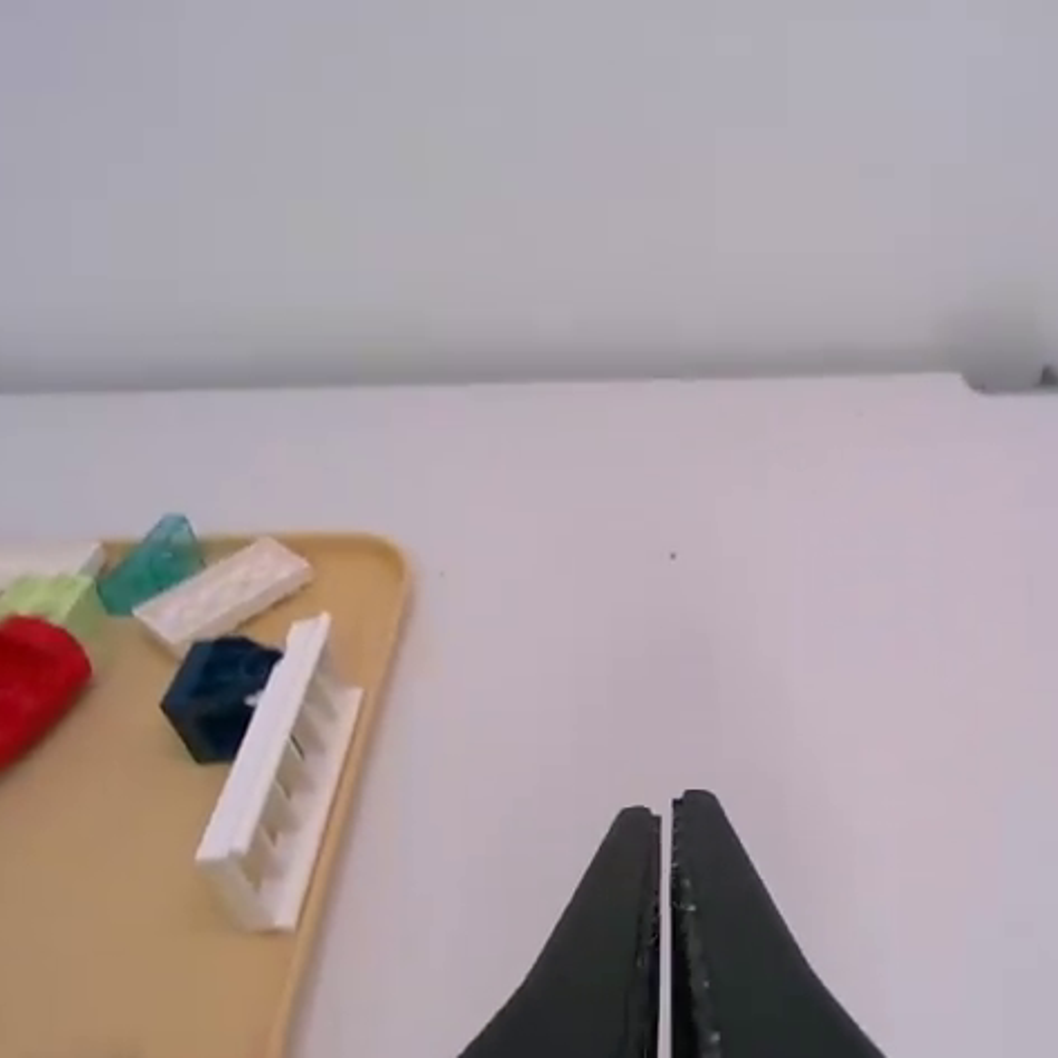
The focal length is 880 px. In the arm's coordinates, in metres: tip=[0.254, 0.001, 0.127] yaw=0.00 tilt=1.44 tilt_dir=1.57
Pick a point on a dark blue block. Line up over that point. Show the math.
Dark blue block: at (222, 696)
Going straight down, the gripper lands: below the picture
Gap right in the picture ≈ -0.150 m
Gap up in the picture ≈ 0.152 m
Picture right, in the arm's axes = (cos(yaw), sin(yaw)) = (cos(0.00), sin(0.00)) = (1.000, 0.000)
Picture up, in the arm's axes = (-sin(yaw), cos(yaw)) = (0.000, 1.000)
Move = gap right × picture right + gap up × picture up = -0.150 × (1.000, 0.000) + 0.152 × (0.000, 1.000) = (-0.150, 0.152) m
Goal = tip + move = (0.254, 0.001) + (-0.150, 0.152) = (0.104, 0.153) m
Length of the move = √((-0.150)² + 0.152²) = 0.214 m
Lined up already (within 0.02 m)? 0.214 ≥ 0.02, so no
